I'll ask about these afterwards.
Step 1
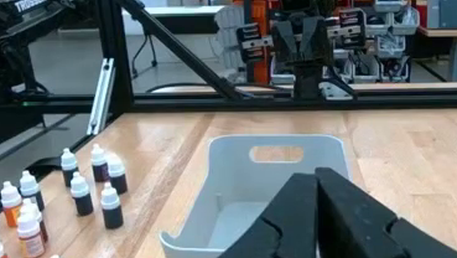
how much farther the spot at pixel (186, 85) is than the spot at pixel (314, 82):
0.15 m.
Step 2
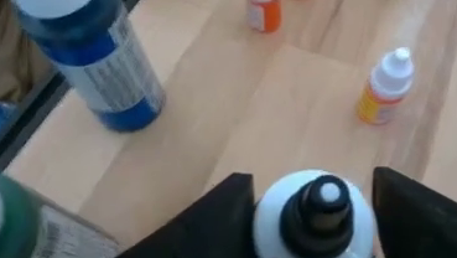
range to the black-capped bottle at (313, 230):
0.08 m.
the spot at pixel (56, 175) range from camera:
0.20 m.
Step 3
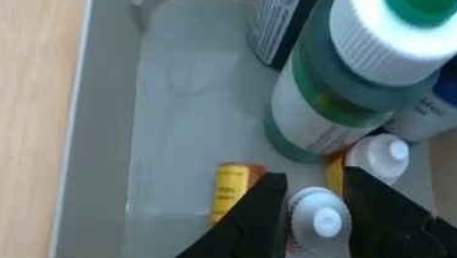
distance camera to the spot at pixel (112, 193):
0.14 m.
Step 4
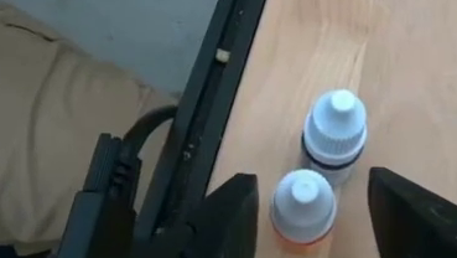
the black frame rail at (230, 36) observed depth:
0.17 m.
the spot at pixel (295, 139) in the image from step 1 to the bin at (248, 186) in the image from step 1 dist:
0.08 m.
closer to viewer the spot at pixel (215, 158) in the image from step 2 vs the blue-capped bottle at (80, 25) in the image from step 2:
The blue-capped bottle at (80, 25) in the image from step 2.
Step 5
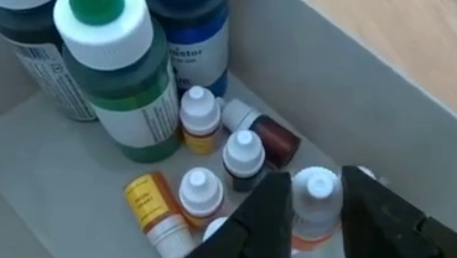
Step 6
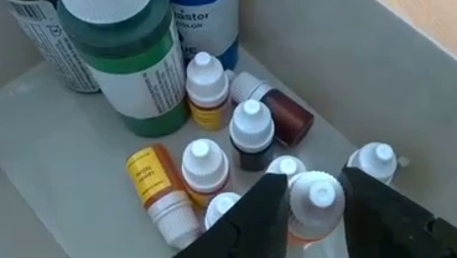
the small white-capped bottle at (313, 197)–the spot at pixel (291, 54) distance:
0.09 m.
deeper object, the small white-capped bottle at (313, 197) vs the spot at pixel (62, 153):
The spot at pixel (62, 153).
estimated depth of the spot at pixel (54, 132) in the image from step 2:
0.21 m.
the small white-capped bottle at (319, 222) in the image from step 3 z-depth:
0.09 m.
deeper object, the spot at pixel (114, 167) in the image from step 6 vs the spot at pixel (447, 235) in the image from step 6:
The spot at pixel (114, 167) in the image from step 6.
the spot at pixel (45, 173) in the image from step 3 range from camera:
0.16 m.
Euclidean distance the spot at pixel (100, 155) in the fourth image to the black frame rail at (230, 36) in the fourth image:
0.08 m.
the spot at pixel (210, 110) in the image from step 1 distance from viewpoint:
0.78 m.
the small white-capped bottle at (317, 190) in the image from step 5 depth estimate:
0.09 m.
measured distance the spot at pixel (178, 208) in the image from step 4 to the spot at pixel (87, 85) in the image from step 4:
0.35 m.
